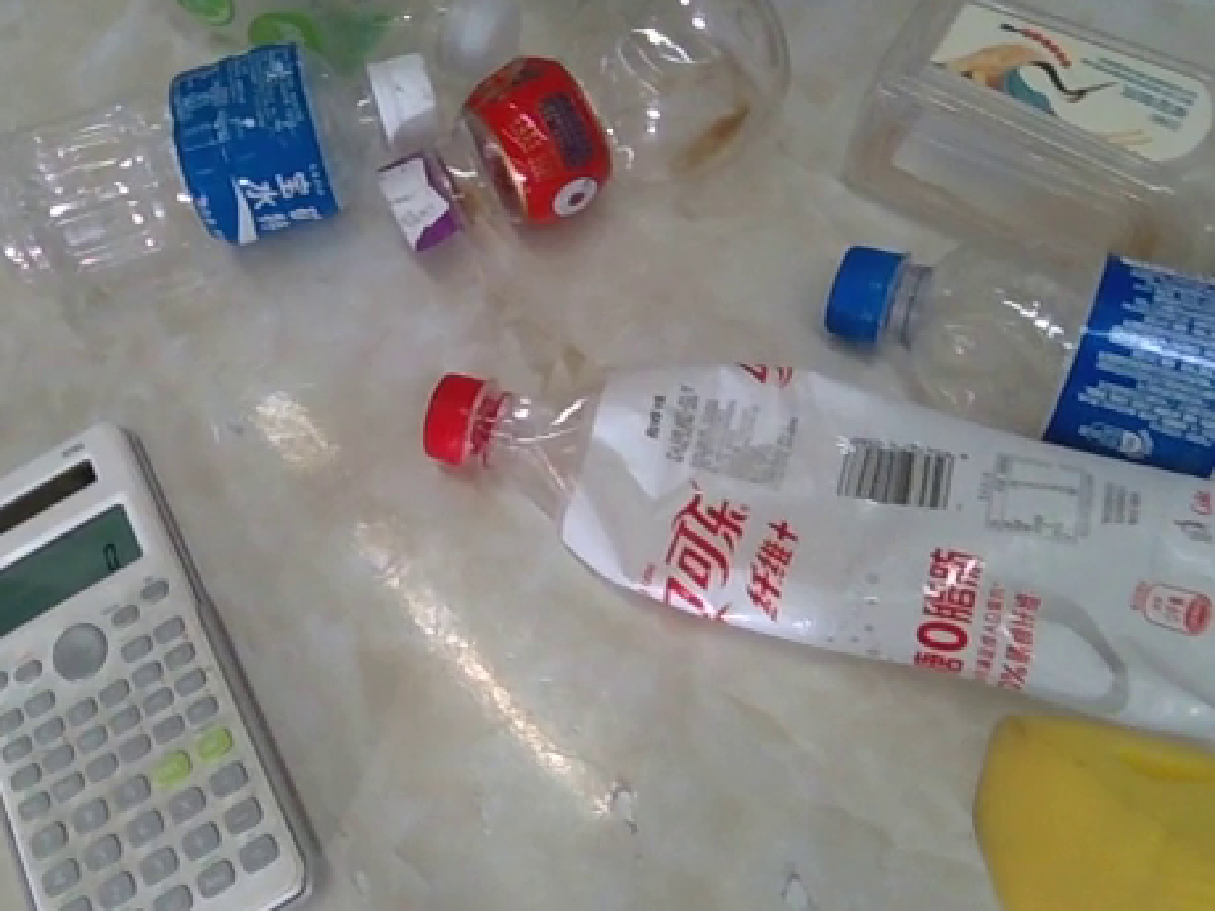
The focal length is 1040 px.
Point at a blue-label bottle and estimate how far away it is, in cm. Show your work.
Position in the image: (188, 183)
Endpoints: (179, 75), (240, 245)
Size in the image = √((240 - 179)² + (245 - 75)²) = 181 px
True size ≈ 6.1 cm
Depth = focal length · true size / size in the image = 1040 · 6.1 / 181 = 35.0 cm
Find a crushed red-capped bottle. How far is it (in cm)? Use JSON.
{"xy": [862, 529], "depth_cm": 29.1}
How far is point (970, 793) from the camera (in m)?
0.288
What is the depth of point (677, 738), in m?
0.306
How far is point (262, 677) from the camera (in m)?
0.332
